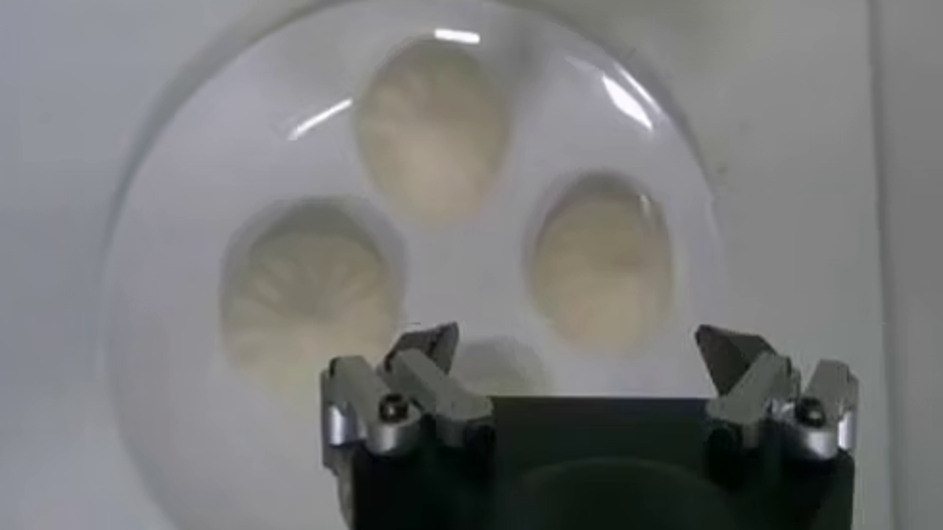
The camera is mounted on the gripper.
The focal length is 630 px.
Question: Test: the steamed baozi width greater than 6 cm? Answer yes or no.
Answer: yes

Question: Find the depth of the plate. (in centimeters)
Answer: Relative to the camera, the plate sits at a depth of 29.4 cm.

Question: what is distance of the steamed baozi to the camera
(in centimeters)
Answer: The steamed baozi appears at a camera distance of 33.2 cm.

